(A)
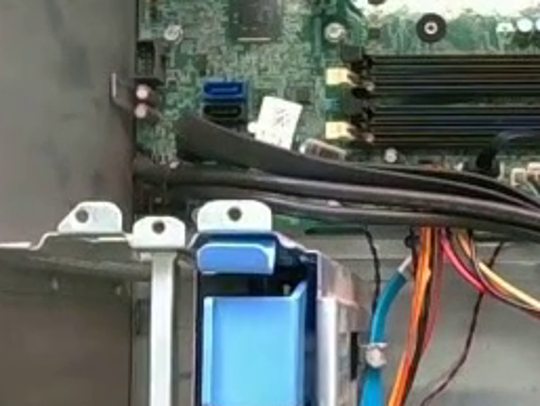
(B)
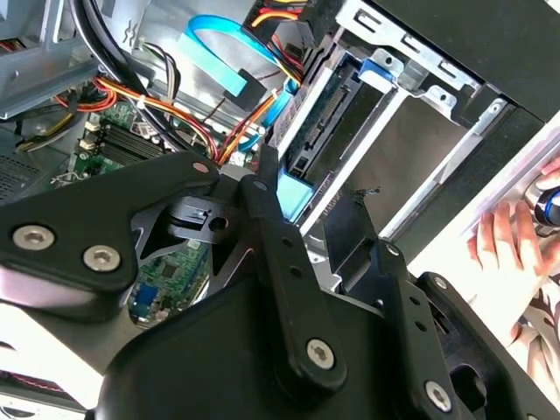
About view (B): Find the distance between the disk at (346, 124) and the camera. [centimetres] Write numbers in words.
nineteen centimetres
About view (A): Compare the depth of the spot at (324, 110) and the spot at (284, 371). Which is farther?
the spot at (324, 110)
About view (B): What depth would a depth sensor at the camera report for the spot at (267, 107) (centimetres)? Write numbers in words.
twenty-seven centimetres
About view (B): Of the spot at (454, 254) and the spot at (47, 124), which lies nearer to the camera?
the spot at (47, 124)
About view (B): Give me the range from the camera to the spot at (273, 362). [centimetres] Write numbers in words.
seven centimetres
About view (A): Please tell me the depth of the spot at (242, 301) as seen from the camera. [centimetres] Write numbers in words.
nineteen centimetres
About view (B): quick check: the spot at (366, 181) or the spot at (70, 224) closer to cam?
the spot at (70, 224)
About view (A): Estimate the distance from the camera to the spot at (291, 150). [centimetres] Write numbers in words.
twenty-seven centimetres
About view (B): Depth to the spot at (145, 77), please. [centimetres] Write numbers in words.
thirty-one centimetres
